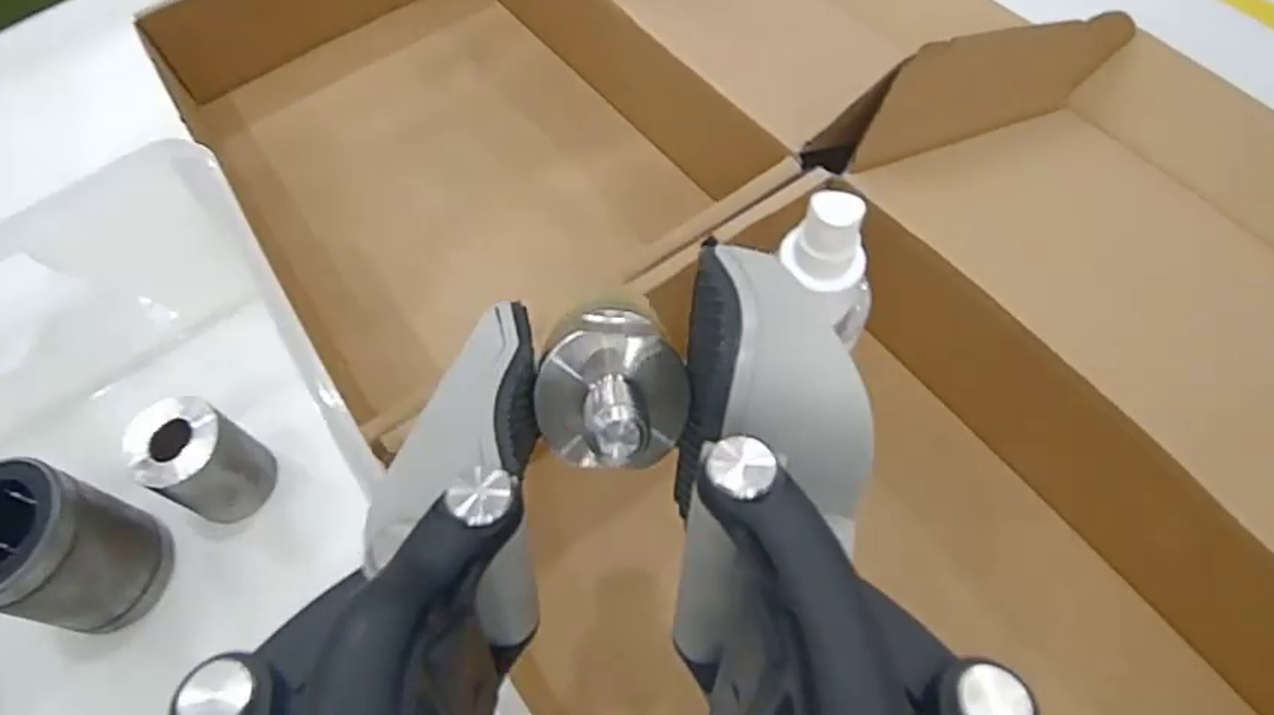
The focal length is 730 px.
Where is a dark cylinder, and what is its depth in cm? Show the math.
Location: (44, 545)
Opposite edges: (32, 620), (70, 475)
Size in the image = √((70 − 32)² + (620 − 475)²) = 150 px
Real size ≈ 5.4 cm
Distance from the camera = focal length × real size ÷ size in the image = 730 × 5.4 ÷ 150 = 26.3 cm
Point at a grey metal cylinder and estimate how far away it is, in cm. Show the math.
Location: (202, 458)
Opposite edges: (133, 421), (269, 495)
Size in the image = √((269 − 133)² + (495 − 421)²) = 155 px
Real size ≈ 6.1 cm
Distance from the camera = focal length × real size ÷ size in the image = 730 × 6.1 ÷ 155 = 28.7 cm
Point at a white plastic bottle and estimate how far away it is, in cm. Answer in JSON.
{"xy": [832, 259], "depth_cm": 20.8}
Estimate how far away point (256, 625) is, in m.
0.292
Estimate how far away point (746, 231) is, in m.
0.292
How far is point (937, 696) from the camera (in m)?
0.070
